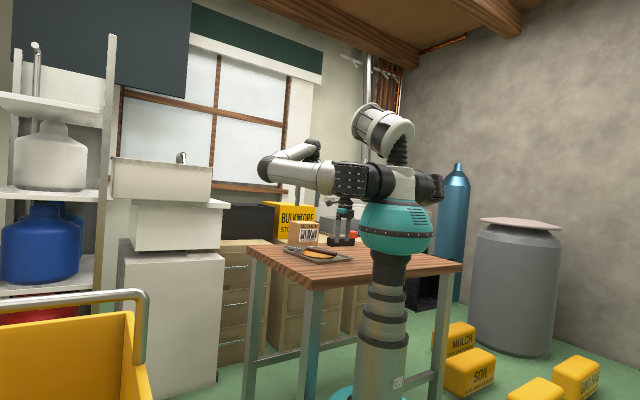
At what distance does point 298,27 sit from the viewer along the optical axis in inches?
137.70

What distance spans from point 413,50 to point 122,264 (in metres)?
3.870

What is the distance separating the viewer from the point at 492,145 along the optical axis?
127.31 inches

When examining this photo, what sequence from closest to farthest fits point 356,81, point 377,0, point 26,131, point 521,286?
point 26,131 → point 521,286 → point 377,0 → point 356,81

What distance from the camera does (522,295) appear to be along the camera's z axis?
2.272 meters

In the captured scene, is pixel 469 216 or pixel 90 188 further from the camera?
pixel 469 216

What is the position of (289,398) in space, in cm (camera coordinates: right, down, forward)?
(-15.7, 102.3, 165.5)

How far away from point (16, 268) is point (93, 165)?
731mm

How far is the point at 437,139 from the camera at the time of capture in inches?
148.41

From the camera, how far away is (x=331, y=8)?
325.7 centimetres

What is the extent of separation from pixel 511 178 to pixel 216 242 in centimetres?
277.3

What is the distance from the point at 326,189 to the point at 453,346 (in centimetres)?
189.0

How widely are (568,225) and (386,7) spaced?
2.612 meters

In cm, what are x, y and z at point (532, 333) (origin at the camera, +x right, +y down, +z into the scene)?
(150.1, 94.3, 226.8)

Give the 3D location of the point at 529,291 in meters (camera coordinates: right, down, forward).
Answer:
(1.476, 0.645, 2.261)

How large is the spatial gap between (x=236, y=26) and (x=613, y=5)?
311.8cm

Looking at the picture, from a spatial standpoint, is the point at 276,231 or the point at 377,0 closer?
the point at 276,231

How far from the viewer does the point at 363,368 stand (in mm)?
969

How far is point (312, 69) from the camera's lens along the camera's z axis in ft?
11.481

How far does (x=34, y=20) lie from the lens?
6.532 feet

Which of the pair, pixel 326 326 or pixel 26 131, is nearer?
pixel 26 131

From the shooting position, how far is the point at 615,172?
8.036 feet

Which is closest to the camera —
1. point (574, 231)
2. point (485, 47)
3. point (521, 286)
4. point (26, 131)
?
point (26, 131)
